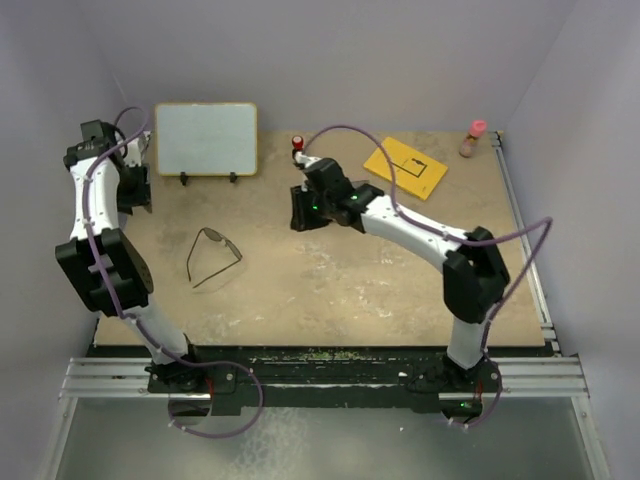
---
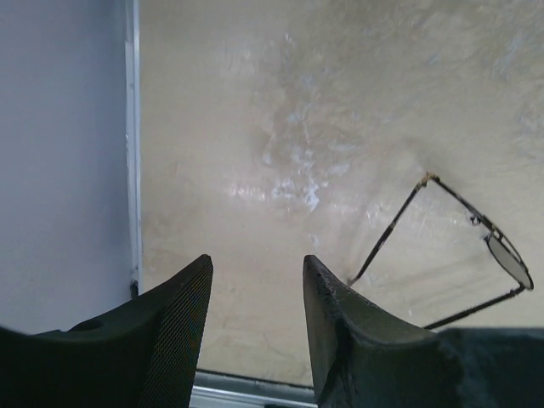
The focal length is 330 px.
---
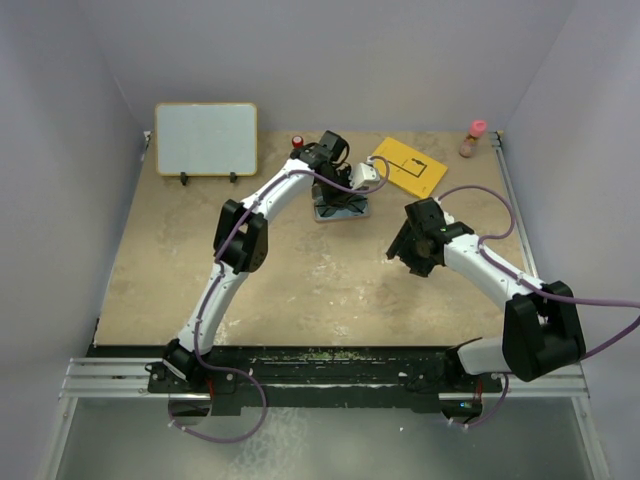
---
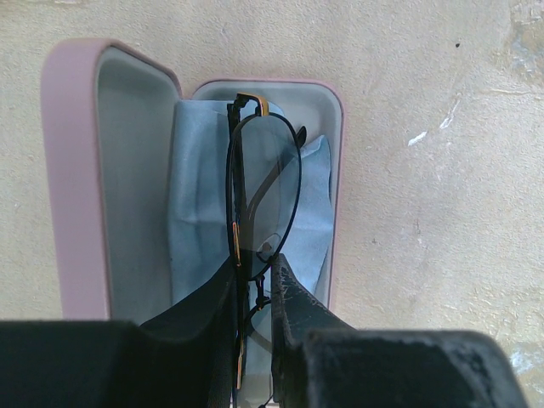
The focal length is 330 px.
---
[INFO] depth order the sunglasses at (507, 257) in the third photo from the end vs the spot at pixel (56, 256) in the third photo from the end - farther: The sunglasses at (507, 257) in the third photo from the end.
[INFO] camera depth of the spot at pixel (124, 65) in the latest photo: 9.3 cm.
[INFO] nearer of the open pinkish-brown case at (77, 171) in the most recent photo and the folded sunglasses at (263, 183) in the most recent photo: The open pinkish-brown case.
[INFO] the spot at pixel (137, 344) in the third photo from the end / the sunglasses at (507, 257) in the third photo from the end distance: 35.4 cm.
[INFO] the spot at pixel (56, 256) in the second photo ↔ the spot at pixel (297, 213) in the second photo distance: 19.4 cm.
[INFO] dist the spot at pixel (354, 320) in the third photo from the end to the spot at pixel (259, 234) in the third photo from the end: 24.2 cm.
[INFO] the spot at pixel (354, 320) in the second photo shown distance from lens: 7.8 cm.
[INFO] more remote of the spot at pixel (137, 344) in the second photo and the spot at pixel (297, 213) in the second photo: The spot at pixel (297, 213) in the second photo.
